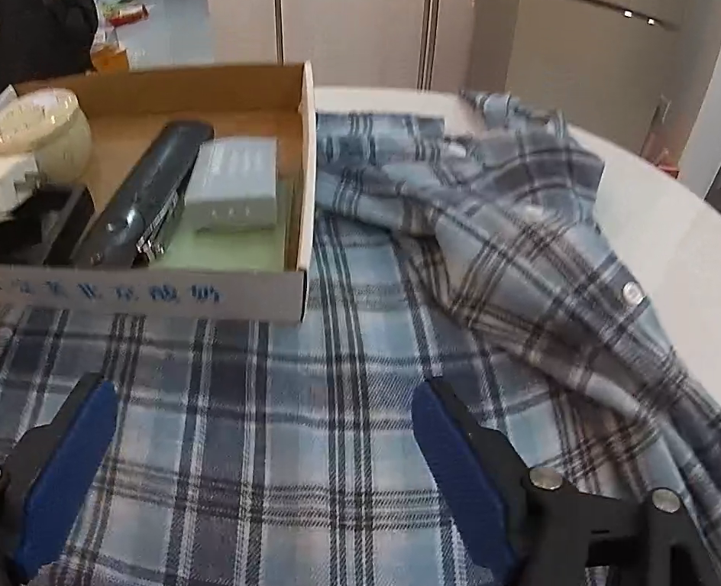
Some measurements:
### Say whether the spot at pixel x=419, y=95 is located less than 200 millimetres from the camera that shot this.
No.

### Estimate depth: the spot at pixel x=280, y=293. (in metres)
~0.198 metres.

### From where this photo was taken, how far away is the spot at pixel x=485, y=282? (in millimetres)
~214 millimetres.

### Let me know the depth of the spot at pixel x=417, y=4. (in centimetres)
~138.4 centimetres.

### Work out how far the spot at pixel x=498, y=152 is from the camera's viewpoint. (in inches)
~12.0 inches.

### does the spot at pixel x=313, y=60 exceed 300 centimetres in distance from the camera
No.

